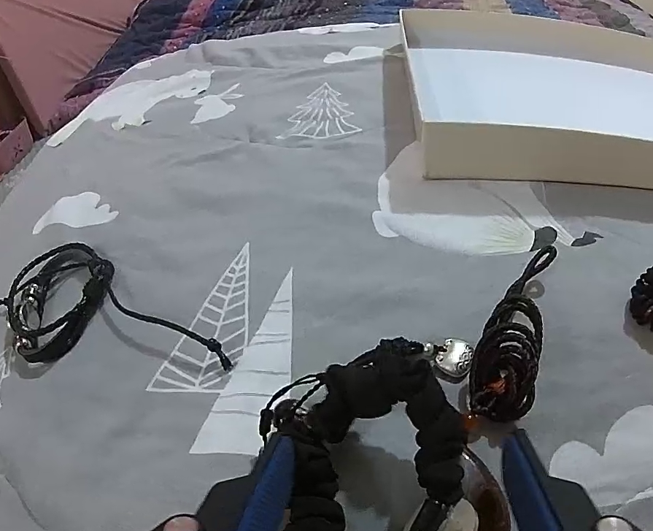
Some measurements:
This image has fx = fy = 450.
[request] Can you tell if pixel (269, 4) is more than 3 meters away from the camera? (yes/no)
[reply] No.
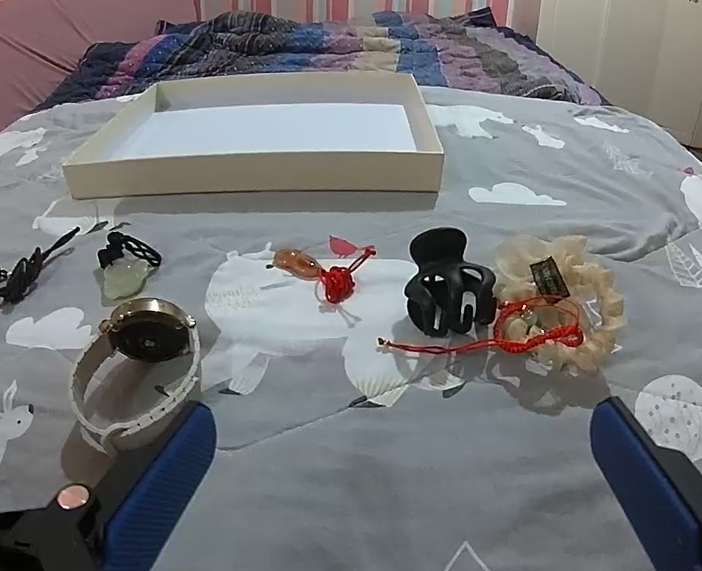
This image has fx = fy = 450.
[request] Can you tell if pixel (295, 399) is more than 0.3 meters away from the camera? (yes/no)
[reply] No.
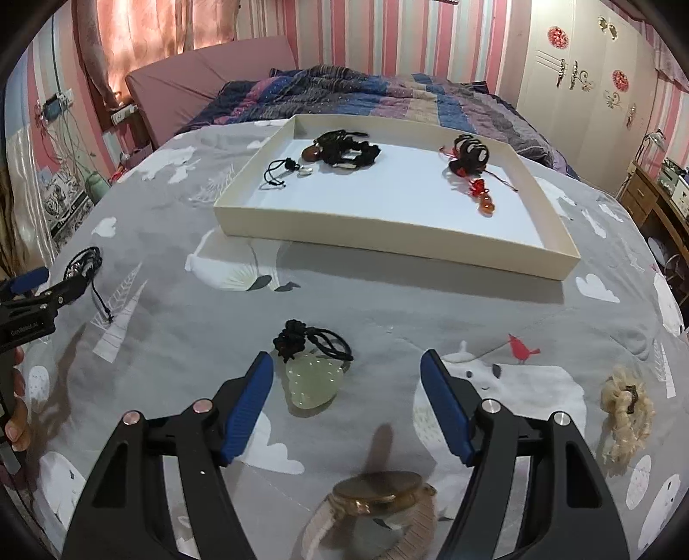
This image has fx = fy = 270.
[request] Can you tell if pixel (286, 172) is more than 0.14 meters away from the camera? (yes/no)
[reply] Yes.
